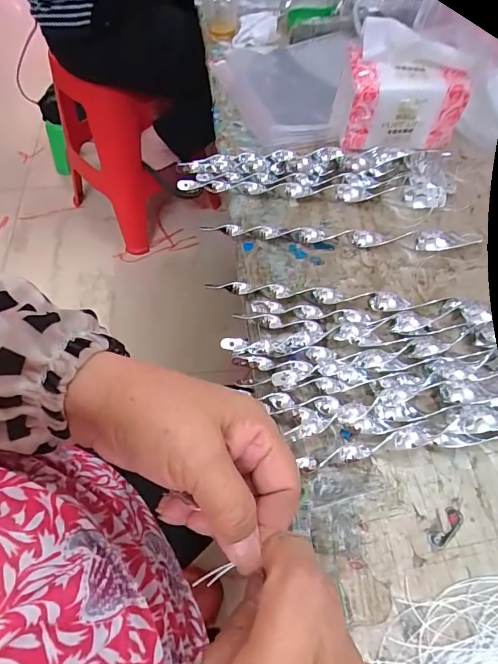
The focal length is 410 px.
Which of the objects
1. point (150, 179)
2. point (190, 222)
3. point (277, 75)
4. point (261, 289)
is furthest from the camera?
point (190, 222)

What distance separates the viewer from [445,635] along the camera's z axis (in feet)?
0.803

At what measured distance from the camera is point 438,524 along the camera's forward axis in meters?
0.282

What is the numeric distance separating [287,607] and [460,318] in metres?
0.303

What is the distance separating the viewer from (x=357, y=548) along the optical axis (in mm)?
270

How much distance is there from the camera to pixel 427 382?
31.4 cm

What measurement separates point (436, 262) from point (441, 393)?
175mm

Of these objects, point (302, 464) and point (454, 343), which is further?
point (454, 343)

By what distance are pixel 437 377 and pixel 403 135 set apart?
1.205 feet

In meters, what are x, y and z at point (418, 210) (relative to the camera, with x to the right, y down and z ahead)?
(0.196, -0.140, 0.476)

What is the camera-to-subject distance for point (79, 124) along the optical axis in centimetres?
143.8

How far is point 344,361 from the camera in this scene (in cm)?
33.4

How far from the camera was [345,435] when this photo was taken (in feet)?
1.031

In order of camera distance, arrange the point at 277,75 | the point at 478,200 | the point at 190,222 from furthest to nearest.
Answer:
1. the point at 190,222
2. the point at 277,75
3. the point at 478,200

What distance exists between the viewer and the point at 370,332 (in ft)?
1.162

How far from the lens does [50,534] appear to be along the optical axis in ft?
0.706

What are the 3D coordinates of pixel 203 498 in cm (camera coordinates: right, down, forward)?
(-1.9, 7.1, 17.5)

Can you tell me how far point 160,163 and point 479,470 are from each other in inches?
46.29

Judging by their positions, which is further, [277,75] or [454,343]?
[277,75]

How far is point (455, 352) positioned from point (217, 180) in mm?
310

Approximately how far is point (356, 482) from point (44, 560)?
0.657 ft

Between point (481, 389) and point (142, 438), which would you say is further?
point (481, 389)

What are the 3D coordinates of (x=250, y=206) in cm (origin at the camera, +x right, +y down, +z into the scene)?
(0.2, -14.2, 46.3)
